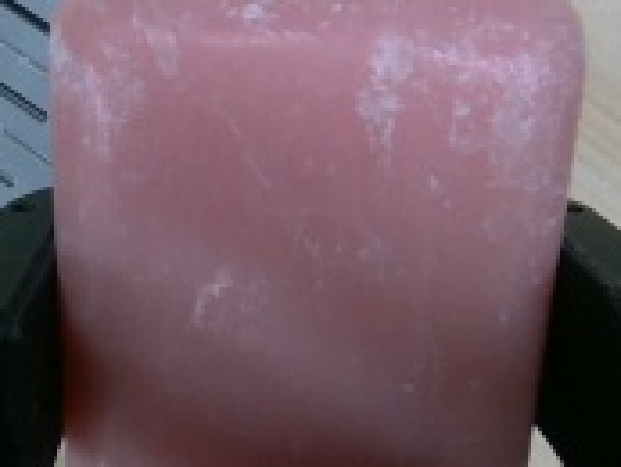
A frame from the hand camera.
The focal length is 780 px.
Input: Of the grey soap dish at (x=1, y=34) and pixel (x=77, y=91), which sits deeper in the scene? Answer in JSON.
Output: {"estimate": "grey soap dish at (x=1, y=34)"}
